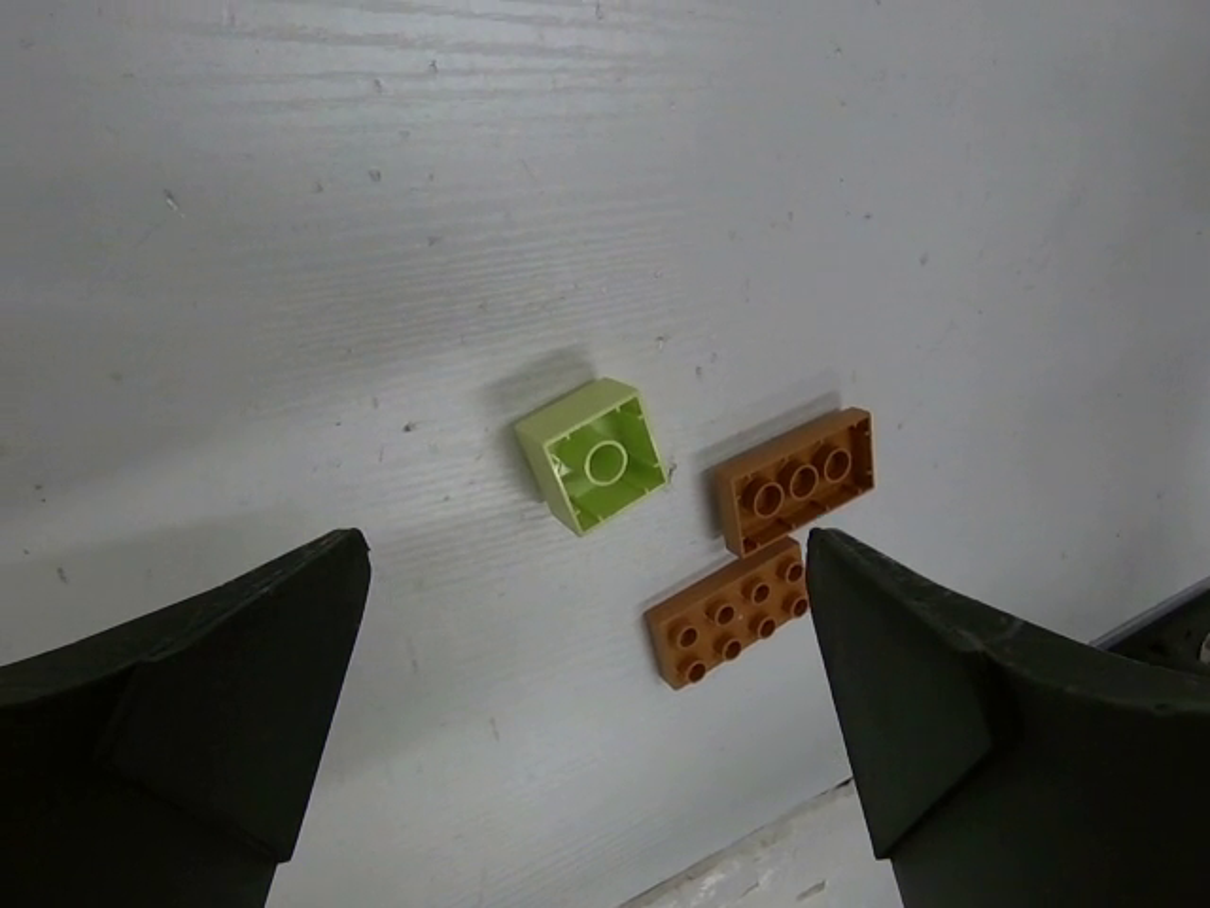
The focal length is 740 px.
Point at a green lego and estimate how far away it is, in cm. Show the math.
Location: (590, 445)
Edge pixels: (567, 396), (623, 508)
Size in pixels = sqrt((623 - 567)**2 + (508 - 396)**2) = 125 px
Real size ~ 3.5 cm
Distance = focal length * real size / size in pixels = 740 * 3.5 / 125 = 20.7 cm
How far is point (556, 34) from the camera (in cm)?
18.5
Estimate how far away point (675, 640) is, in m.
0.249
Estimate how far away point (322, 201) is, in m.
0.171
